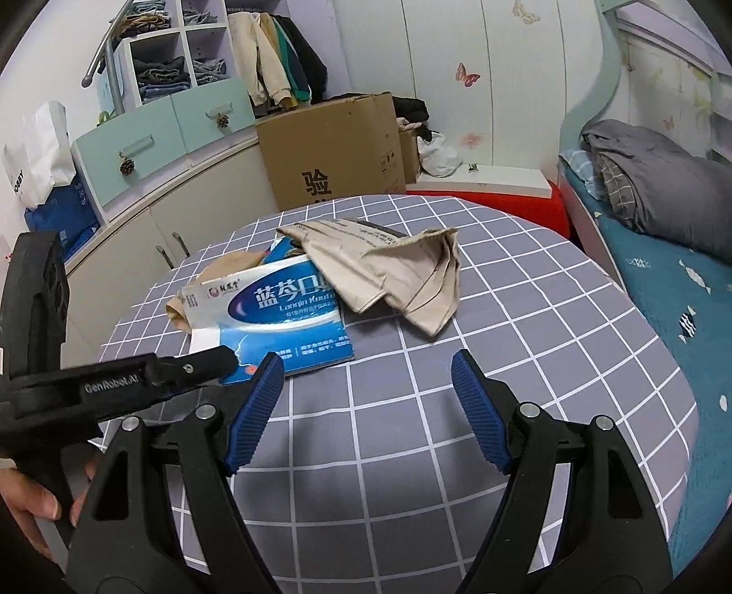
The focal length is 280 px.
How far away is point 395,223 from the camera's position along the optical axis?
30.9 centimetres

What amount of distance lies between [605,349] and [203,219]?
100.1cm

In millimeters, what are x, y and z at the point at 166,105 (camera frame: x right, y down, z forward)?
(-672, -626, 595)

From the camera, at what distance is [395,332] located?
194 mm

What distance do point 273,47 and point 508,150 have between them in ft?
4.115

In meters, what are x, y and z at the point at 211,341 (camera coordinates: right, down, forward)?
(-0.117, 0.035, 0.190)

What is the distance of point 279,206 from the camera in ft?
3.595

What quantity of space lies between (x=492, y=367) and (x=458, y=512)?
0.293ft

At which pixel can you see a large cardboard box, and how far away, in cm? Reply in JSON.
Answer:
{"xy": [334, 146], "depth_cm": 83.7}

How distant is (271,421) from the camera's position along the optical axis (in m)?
0.157

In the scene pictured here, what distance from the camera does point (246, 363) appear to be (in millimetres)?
176

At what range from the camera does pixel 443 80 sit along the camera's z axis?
1.069 m

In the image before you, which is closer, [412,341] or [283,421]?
[283,421]

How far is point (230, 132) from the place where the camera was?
0.880 m

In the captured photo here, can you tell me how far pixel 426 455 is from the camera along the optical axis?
127 mm

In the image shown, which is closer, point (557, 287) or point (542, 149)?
point (557, 287)

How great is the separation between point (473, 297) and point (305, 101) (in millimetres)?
1233

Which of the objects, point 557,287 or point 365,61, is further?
point 365,61
